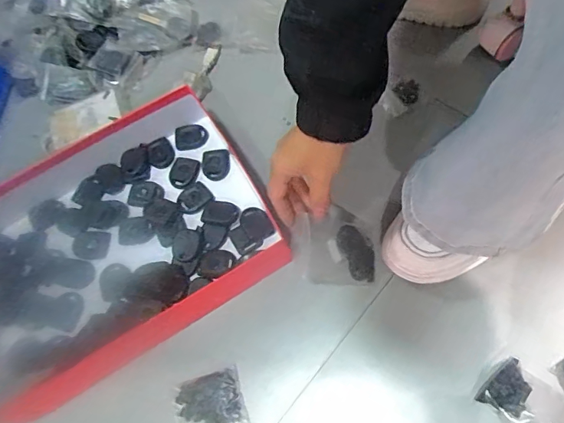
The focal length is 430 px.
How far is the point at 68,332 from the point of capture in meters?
0.478

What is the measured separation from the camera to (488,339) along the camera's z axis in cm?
40.7

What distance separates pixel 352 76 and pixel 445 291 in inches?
9.62

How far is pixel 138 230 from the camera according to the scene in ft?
1.693

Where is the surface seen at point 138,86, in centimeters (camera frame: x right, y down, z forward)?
(-18.3, -16.3, 60.1)

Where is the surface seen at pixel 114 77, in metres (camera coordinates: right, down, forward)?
(-0.214, -0.174, 0.605)

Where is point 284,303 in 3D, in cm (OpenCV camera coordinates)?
(0.5, 9.6, 45.6)

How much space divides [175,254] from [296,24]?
281 mm

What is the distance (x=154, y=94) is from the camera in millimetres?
587

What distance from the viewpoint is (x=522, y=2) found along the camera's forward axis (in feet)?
1.526

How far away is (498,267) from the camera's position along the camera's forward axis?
43.3cm

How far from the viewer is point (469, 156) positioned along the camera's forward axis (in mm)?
307

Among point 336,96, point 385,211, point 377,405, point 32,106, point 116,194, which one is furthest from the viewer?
point 32,106

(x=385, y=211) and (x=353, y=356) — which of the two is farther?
(x=385, y=211)

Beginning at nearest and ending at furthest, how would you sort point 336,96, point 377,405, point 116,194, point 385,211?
point 336,96 → point 377,405 → point 385,211 → point 116,194

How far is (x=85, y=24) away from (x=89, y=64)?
1.96 inches

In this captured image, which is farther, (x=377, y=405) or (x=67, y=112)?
(x=67, y=112)

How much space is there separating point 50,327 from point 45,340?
0.013m

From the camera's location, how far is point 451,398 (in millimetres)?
393

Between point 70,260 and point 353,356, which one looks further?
point 70,260

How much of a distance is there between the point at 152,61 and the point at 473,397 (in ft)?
1.822

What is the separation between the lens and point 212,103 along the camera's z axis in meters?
0.568

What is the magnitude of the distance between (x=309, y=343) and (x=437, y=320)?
0.134 m
